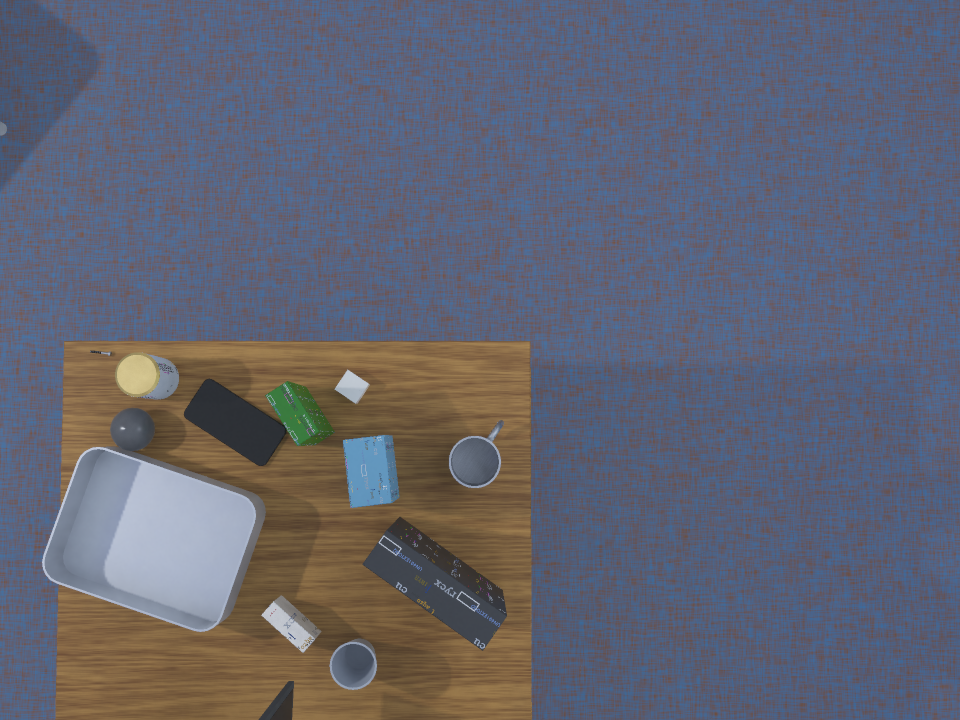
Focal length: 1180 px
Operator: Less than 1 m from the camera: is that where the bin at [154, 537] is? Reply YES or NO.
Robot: NO
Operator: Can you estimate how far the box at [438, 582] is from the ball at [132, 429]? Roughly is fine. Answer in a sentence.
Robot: The 3D distance between the ball at [132, 429] and the box at [438, 582] comes to 0.6 m.
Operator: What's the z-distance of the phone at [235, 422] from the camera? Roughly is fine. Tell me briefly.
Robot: The camera depth at the phone at [235, 422] is 1.8 m.
